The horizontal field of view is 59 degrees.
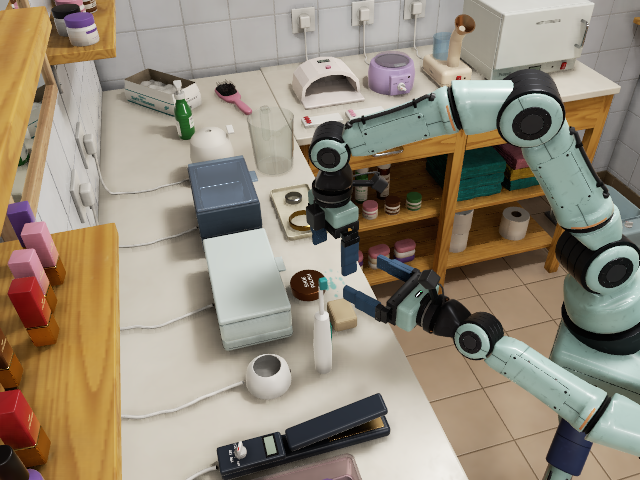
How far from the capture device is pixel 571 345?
1.052 m

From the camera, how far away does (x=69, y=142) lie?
48.25 inches

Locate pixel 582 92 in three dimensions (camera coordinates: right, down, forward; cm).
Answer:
(84.7, -47.6, 183.8)

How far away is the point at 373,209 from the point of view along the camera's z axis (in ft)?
6.636

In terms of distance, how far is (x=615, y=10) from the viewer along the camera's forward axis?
2327 mm

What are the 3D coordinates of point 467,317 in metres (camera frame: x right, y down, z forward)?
(0.243, 0.128, 0.939)

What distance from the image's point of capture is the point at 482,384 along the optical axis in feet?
6.496

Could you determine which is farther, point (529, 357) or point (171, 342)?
point (171, 342)

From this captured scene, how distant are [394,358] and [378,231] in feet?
4.746

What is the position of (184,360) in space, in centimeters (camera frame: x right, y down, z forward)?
(-24.6, 21.9, 103.4)

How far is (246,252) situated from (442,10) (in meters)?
1.456

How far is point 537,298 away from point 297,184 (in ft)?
4.273

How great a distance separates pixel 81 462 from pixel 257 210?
80.8 cm

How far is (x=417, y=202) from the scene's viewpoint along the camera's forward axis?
2.060 metres

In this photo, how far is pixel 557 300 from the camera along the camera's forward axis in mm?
2281

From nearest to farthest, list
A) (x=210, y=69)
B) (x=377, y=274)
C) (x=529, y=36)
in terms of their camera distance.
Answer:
(x=529, y=36), (x=210, y=69), (x=377, y=274)

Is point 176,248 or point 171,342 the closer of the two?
point 171,342

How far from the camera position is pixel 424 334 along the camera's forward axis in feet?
7.092

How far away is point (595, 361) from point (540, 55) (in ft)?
3.955

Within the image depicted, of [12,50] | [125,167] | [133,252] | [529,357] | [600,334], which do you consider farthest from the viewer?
[125,167]

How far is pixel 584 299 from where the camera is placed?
101.1cm

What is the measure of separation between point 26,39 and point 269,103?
4.623 feet

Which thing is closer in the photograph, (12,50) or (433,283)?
(12,50)
